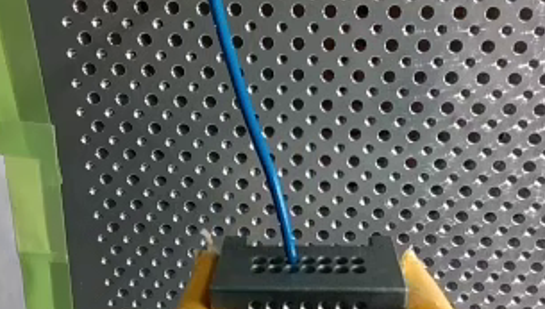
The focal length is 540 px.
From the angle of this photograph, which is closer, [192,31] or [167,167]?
[192,31]

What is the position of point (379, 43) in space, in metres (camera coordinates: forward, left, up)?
(0.347, -0.069, 0.071)

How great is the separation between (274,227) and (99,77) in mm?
161

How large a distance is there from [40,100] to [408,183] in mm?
263

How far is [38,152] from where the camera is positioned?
40.0cm

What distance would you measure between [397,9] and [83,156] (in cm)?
24.0

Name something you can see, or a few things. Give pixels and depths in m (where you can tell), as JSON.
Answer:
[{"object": "blue cable", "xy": [251, 125]}, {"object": "black connector", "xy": [308, 275]}, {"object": "perforated counter", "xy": [499, 143], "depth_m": 0.361}]

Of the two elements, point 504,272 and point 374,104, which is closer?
point 374,104

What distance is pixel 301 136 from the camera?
37.7 cm

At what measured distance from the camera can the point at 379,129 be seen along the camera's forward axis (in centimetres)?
36.6

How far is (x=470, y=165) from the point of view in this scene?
14.67 inches

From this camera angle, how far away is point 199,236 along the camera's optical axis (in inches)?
16.17

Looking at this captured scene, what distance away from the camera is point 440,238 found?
1.281ft

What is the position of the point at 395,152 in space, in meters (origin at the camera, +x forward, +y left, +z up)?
(0.374, -0.086, 0.001)

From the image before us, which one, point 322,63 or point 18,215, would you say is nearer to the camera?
point 322,63

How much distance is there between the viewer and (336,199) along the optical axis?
0.392 meters

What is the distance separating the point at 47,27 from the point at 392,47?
0.225 meters

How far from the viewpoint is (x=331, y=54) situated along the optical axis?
353mm
